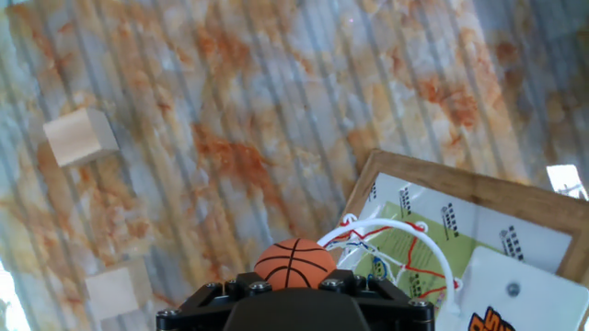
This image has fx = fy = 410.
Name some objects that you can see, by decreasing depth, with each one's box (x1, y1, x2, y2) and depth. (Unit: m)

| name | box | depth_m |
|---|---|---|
| wooden block | [86, 259, 153, 320] | 0.554 |
| wooden block | [43, 108, 119, 166] | 0.548 |
| wooden framed board | [343, 150, 589, 285] | 0.321 |

